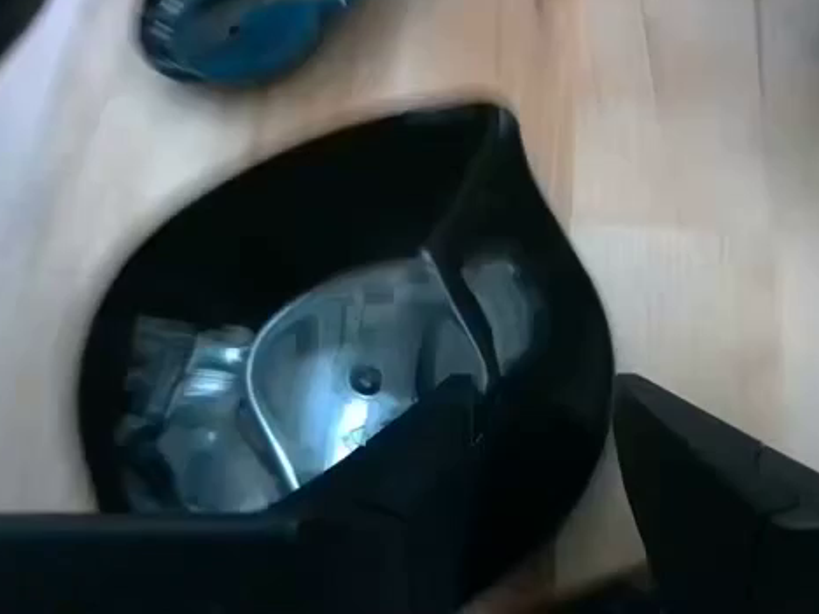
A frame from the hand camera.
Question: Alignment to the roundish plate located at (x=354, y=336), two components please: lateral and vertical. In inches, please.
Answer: left 1.5, up 0.4

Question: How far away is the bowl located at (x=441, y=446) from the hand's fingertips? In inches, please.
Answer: 1.5

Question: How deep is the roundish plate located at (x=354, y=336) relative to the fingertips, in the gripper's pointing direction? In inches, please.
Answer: 0.4

